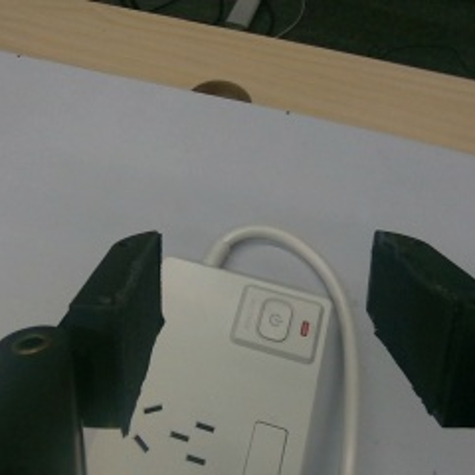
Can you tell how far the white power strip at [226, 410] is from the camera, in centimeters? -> 18.1
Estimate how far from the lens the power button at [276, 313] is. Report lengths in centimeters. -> 19.8
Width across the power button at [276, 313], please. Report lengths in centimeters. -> 1.4
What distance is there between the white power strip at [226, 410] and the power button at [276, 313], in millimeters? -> 47
